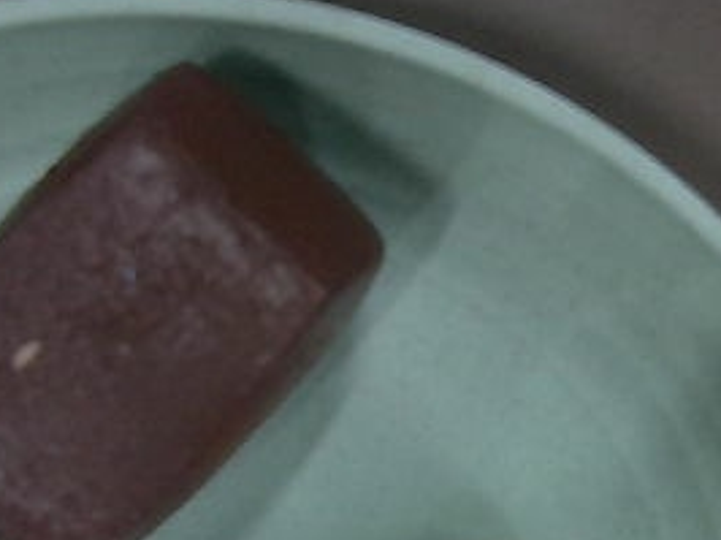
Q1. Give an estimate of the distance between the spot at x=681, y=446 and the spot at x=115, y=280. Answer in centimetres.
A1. 8

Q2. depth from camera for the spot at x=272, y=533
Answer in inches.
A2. 7

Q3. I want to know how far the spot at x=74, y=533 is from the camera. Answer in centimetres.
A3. 14

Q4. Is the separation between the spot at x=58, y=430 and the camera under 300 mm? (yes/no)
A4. yes

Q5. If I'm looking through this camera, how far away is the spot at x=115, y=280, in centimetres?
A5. 14

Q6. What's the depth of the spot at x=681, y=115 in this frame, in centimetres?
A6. 17

